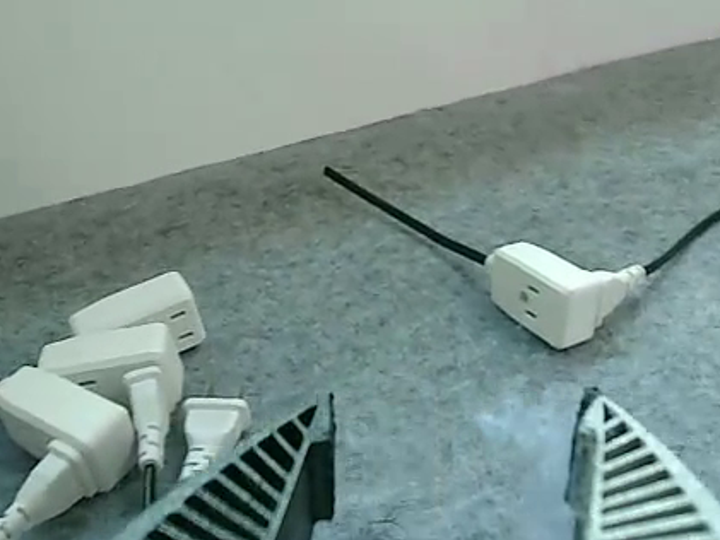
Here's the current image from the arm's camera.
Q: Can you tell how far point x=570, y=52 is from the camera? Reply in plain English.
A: Roughly 57 cm from the viewpoint.
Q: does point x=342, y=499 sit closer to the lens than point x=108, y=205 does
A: Yes.
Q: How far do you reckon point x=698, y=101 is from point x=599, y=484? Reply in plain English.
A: My estimate is 49 cm.
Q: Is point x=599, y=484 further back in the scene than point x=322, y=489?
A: No.
